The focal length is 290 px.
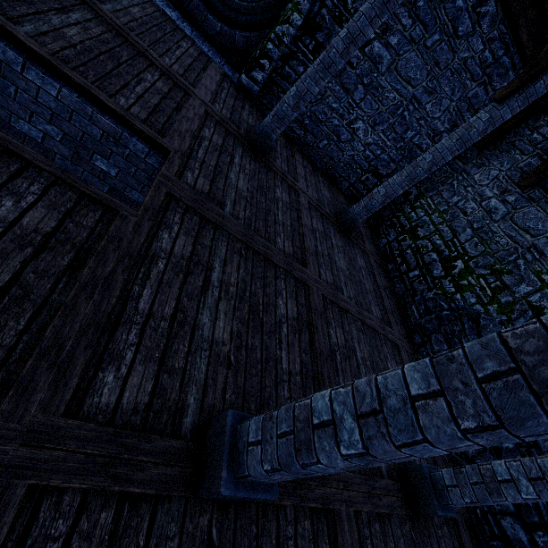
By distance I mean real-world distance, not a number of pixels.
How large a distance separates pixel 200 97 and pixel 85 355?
547 cm

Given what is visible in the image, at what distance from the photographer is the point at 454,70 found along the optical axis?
7.67m

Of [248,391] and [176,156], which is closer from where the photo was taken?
[248,391]

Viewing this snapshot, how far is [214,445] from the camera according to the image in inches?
85.7

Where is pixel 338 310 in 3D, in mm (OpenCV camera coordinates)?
(1193, 678, 5306)

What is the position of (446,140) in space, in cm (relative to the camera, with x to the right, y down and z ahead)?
(394, -304, 651)

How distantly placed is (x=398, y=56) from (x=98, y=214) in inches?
335

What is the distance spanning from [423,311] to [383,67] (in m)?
6.60

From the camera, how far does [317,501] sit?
282 centimetres

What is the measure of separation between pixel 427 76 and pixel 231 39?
18.0 feet

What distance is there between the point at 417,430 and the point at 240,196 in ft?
14.2

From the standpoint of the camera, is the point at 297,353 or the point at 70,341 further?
the point at 297,353

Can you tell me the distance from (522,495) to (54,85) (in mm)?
7178

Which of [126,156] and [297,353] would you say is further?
[126,156]

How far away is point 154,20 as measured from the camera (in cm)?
612

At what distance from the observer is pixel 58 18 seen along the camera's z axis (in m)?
3.87

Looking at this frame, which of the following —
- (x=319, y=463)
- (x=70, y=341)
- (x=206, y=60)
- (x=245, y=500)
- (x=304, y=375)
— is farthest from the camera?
(x=206, y=60)

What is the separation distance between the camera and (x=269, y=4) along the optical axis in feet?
24.6

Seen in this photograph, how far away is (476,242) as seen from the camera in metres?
7.56

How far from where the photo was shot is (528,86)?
5.60m

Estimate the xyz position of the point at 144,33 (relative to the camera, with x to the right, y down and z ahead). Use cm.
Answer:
(-248, -460, 545)

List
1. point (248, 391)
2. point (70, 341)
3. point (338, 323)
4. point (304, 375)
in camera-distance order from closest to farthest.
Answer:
point (70, 341), point (248, 391), point (304, 375), point (338, 323)

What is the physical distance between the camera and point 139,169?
166 inches
